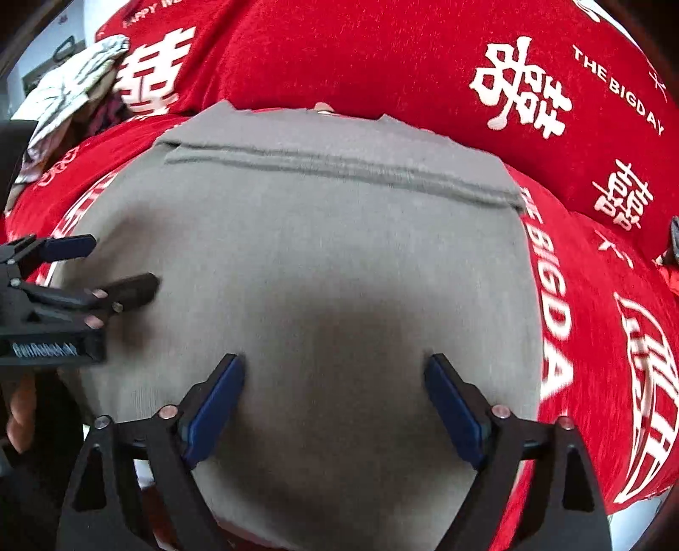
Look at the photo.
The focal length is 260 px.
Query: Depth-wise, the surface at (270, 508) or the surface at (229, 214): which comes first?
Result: The nearer one is the surface at (270, 508).
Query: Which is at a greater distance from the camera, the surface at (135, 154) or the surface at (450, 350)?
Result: The surface at (135, 154), by depth.
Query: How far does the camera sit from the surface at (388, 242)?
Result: Estimated at 15.2 cm.
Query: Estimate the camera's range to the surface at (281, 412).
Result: The surface at (281, 412) sits about 10.0 cm away.
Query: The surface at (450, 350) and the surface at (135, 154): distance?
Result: About 53.2 cm, straight-line.
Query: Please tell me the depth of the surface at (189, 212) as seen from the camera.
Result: About 16.6 cm from the camera.
